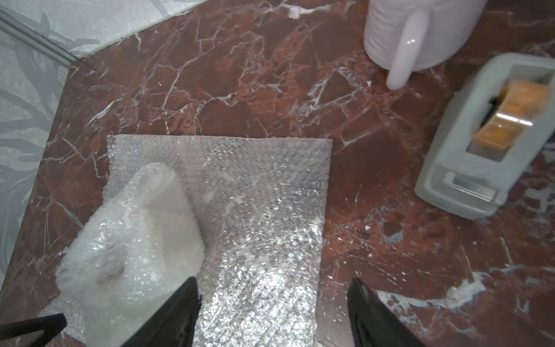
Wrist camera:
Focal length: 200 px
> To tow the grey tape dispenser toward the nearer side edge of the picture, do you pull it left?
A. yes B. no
B.
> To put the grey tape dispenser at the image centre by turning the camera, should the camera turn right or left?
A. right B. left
A.
